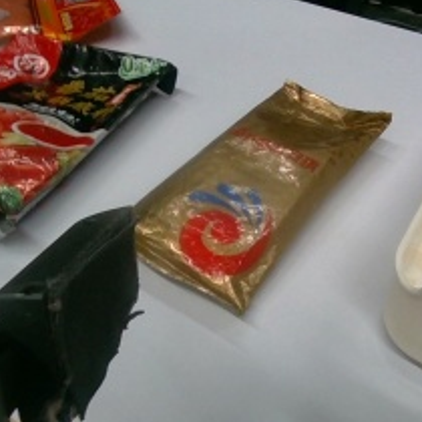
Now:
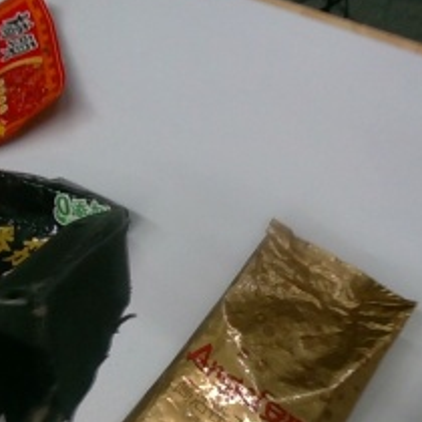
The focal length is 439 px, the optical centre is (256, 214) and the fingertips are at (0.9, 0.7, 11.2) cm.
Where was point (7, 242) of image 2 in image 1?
[79, 88]
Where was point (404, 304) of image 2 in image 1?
[382, 118]
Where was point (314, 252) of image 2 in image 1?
[315, 98]
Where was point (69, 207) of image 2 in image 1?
[132, 65]
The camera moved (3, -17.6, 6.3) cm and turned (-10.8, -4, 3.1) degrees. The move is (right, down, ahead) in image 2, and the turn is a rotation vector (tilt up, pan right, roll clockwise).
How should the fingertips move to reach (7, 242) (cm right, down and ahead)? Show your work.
Match in image 1: (79, 88)
Lens distortion: small
Corrected for the turn = (79, 88) rotated by (10.8, 4, -3.1) degrees = (93, 7)
Disparity in y = 7 − 242 = -235 px
Pixels from centre = 7 − 214 = -207 px
Depth = (focal length × move down − pixels from centre × move ahead) / disparity = (439 × (-17.6) − (-207) × 6.3) / (-235) = (-7726.4 − (-1304.1)) / (-235) = -6422.3 / (-235) = 27.3 cm
Right of the camera ≈ -15.6 cm
Down from the camera ≈ 1.8 cm
Offset = (right, down, depth) − fingertips = (-15.6, 1.8, 27.3) − (0.9, 0.7, 11.2) = (-16.5, 1.1, 16.1) cm
Would the fingertips close on that exact spot? no
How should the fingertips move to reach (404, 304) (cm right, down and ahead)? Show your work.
Match in image 1: (382, 118)
Lens distortion: small
Corrected for the turn = (382, 118) rotated by (10.8, 4, -3.1) degrees = (417, 15)
Disparity in y = 15 − 304 = -289 px
Pixels from centre = 15 − 214 = -199 px
Depth = (focal length × move down − pixels from centre × move ahead) / disparity = (439 × (-17.6) − (-199) × 6.3) / (-289) = (-7726.4 − (-1253.7)) / (-289) = -6472.7 / (-289) = 22.4 cm
Right of the camera = (x − centre x) × depth / focal length = (404 − 256) × 22.4 / 439 = 7.6 cm
Down from the camera = (y − centre y) × depth / focal length = (304 − 214) × 22.4 / 439 = 4.6 cm
Offset = (right, down, depth) − fingertips = (7.6, 4.6, 22.4) − (0.9, 0.7, 11.2) = (6.7, 3.9, 11.2) cm
Would the fingertips close on that exact spot? no
